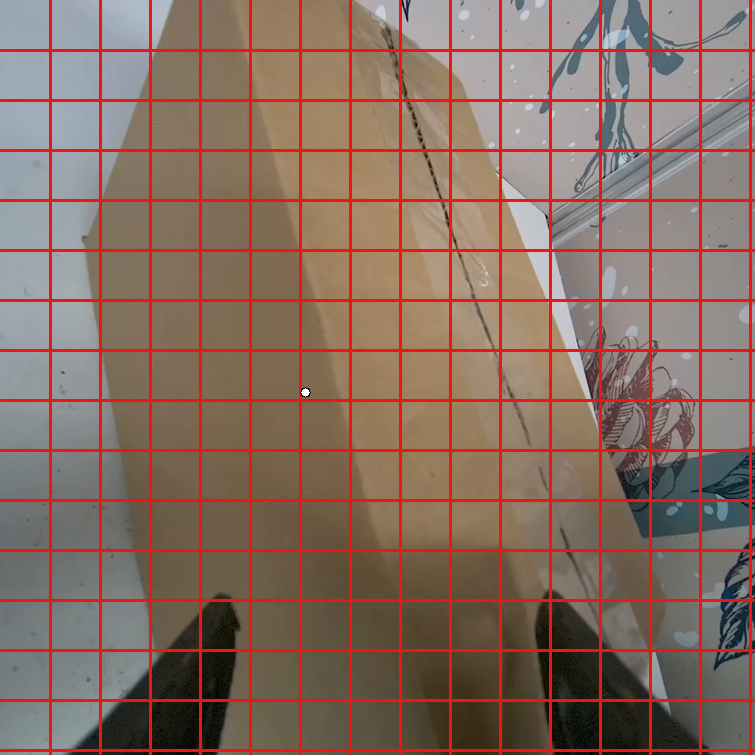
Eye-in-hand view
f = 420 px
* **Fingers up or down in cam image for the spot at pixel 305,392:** up
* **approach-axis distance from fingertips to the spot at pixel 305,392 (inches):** 0.7
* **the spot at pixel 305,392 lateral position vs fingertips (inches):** 0.6 left
